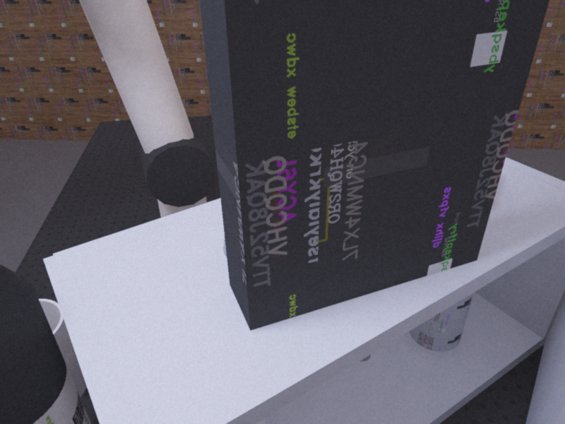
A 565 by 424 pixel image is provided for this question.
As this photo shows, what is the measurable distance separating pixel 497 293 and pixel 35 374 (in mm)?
522

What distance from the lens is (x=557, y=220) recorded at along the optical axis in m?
0.426

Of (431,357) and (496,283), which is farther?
(496,283)

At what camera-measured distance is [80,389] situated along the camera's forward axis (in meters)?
0.511

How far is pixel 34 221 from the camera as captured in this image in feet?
8.074

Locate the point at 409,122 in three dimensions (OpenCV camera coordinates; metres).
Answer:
(0.077, -0.054, 0.278)

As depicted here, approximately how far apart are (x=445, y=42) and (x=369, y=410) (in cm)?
37.1

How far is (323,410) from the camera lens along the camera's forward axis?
47.6 centimetres

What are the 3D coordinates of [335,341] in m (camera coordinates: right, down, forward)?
(0.036, 0.088, 0.311)

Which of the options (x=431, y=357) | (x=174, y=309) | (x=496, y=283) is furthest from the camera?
(x=496, y=283)

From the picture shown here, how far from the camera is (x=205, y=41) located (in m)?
0.254

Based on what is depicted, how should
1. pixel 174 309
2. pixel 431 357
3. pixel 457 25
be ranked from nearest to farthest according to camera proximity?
pixel 457 25 < pixel 174 309 < pixel 431 357

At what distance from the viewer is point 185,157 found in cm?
63.1

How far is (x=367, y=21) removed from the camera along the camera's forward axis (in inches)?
9.23

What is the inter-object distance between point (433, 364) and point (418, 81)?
0.369 metres

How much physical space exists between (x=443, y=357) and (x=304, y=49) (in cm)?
42.8

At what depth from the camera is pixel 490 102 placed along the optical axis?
29.5 centimetres

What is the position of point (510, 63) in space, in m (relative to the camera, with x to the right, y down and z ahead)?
(0.142, -0.092, 0.285)

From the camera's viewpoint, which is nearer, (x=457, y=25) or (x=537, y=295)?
(x=457, y=25)

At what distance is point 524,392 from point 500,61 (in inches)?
15.54

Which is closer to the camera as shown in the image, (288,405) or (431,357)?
(288,405)

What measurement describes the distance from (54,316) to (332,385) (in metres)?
0.316

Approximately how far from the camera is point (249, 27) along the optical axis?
214 mm
